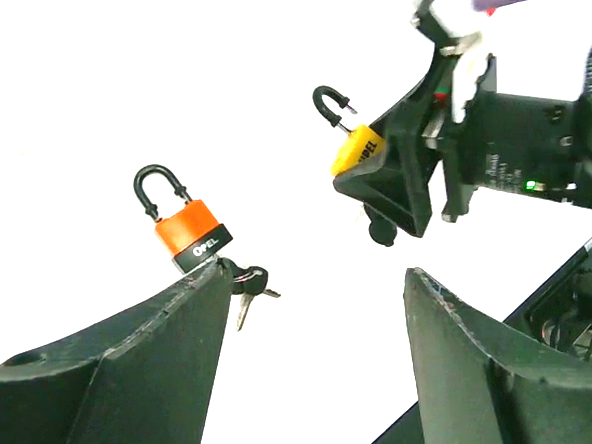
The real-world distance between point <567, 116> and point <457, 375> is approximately 20.6 cm.
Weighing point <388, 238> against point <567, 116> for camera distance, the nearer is point <567, 116>.
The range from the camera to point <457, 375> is 8.2 cm.
